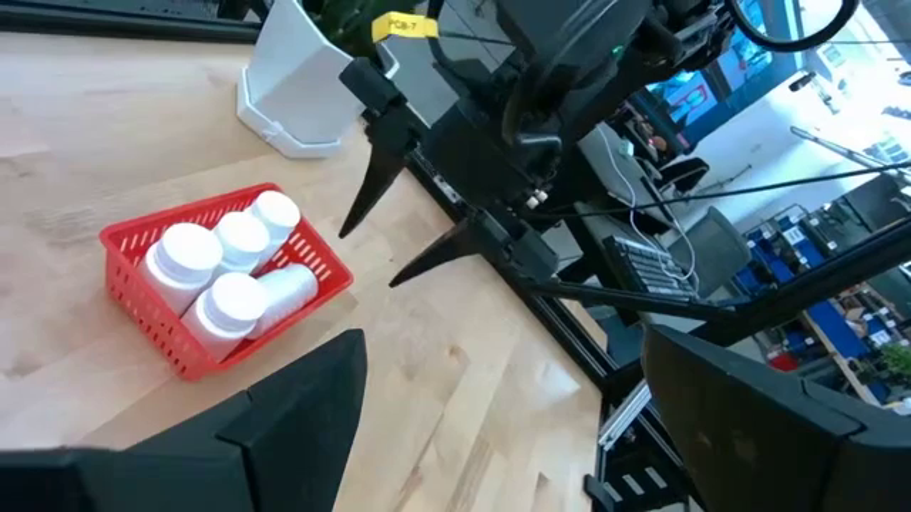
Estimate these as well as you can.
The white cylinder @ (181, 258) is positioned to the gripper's left.
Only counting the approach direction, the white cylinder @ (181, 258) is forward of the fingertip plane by 17.3 cm.
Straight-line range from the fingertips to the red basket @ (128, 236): 28.8 cm.
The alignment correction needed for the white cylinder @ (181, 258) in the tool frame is 18.5 cm left and 4.1 cm down.
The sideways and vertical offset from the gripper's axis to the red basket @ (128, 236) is 22.2 cm left and 3.0 cm down.
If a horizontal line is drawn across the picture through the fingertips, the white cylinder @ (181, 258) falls above it.
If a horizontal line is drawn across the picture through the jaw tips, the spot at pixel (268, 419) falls below it.
